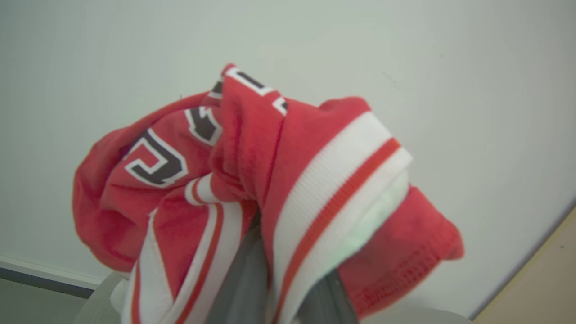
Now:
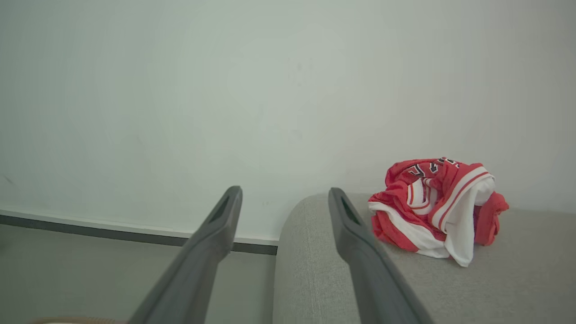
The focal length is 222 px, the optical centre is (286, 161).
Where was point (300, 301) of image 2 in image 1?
out of view
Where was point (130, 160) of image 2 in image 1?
out of view
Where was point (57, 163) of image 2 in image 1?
out of view
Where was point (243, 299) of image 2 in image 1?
out of view
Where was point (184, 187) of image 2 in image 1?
out of view
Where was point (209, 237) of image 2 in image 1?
on the gripper
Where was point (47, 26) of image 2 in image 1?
out of view
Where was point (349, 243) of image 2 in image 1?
on the gripper
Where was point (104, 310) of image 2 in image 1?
out of view
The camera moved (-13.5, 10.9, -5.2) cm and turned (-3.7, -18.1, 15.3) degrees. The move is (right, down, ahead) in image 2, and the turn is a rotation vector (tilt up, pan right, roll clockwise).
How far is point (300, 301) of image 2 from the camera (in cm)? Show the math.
Same point in image 1: out of view, so can't triangulate
Depth ~ 28.5 cm
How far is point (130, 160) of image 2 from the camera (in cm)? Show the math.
Same point in image 1: out of view, so can't triangulate
Depth ~ 59.9 cm
